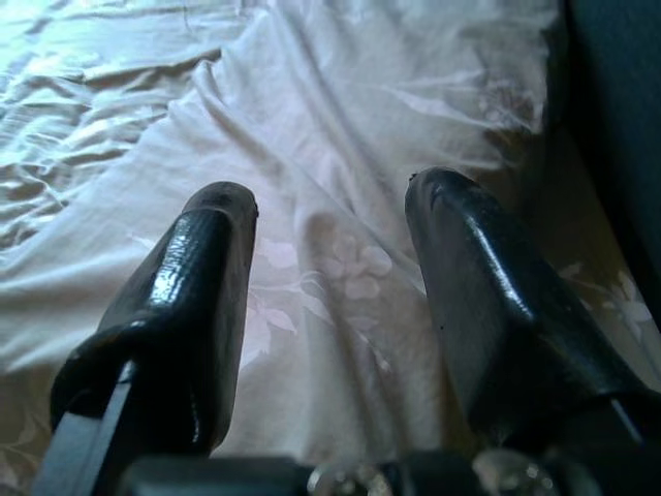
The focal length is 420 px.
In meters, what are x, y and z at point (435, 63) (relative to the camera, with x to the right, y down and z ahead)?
(0.095, -0.159, 0.365)

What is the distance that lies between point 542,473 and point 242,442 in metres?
0.173

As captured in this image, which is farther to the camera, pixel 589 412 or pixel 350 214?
pixel 350 214

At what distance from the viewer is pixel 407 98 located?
342mm

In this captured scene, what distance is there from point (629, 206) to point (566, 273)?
3.06 inches

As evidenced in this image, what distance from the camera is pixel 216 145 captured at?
1.185 feet

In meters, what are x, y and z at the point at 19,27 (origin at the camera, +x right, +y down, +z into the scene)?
(-0.566, -0.398, 0.769)

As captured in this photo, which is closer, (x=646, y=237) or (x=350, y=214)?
(x=350, y=214)

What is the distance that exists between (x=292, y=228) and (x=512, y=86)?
0.223 m

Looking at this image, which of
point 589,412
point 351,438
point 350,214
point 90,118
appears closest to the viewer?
point 589,412

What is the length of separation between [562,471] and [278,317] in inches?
7.49

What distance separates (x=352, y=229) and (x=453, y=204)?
0.168 m

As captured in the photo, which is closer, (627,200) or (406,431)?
(406,431)

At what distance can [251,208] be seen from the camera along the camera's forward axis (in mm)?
91

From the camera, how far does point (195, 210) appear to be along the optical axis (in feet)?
0.239

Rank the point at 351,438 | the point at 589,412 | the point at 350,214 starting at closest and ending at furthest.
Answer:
the point at 589,412, the point at 351,438, the point at 350,214

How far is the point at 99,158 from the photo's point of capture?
1.795 ft

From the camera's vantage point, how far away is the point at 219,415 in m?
0.069

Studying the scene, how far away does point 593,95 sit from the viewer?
1.301ft

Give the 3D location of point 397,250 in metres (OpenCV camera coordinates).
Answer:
(0.040, 0.004, 0.241)

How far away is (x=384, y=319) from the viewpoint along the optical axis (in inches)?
8.50

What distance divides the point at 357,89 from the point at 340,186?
0.411 feet

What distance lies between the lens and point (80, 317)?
269 mm
